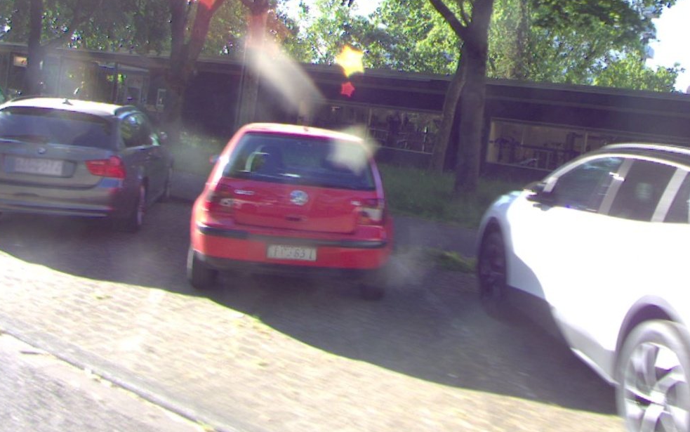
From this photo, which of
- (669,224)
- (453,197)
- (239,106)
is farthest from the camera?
(239,106)

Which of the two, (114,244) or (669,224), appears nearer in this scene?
(669,224)

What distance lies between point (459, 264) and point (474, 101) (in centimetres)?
663

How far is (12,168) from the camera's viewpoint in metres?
7.48

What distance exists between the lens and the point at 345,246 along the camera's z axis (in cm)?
566

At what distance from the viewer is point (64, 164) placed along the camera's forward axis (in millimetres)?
7602

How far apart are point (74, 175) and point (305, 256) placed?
3.18 meters

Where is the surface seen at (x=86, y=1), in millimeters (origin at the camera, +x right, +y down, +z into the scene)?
(-9561, -7751, 26747)

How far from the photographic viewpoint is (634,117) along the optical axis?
23.5 m

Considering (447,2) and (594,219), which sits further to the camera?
(447,2)

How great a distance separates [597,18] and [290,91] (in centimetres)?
2215

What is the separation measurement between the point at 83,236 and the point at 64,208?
0.76m

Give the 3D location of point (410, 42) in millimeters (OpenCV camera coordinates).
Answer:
(5862, -14731, 60089)

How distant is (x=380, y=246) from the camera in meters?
5.78

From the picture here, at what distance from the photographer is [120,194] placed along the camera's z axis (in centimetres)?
779

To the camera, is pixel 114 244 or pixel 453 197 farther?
pixel 453 197

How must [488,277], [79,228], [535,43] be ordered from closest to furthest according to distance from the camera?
1. [488,277]
2. [79,228]
3. [535,43]

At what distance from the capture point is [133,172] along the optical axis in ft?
26.9

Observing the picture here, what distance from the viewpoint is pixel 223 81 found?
34.9m

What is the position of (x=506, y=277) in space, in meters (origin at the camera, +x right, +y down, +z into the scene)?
(1.36, 0.50, 5.74)

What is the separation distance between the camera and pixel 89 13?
87.0ft

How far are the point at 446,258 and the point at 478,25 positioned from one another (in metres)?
7.13

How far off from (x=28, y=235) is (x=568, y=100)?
18.9 metres
